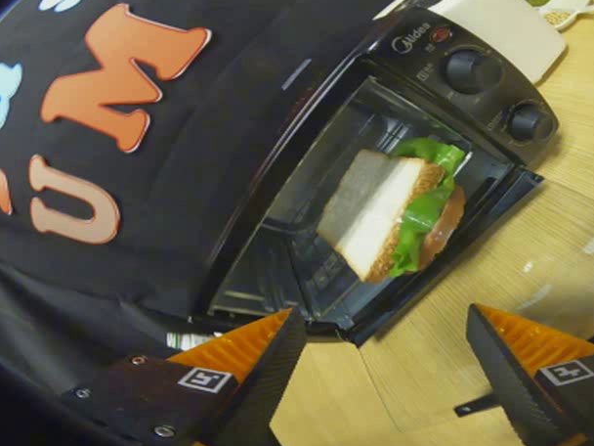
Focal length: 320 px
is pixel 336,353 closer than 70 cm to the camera Yes
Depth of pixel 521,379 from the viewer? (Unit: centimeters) 7
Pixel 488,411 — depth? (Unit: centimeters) 15
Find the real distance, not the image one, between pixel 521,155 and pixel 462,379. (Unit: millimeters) 208
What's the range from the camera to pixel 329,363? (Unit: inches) 15
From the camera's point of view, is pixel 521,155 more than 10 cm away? Yes
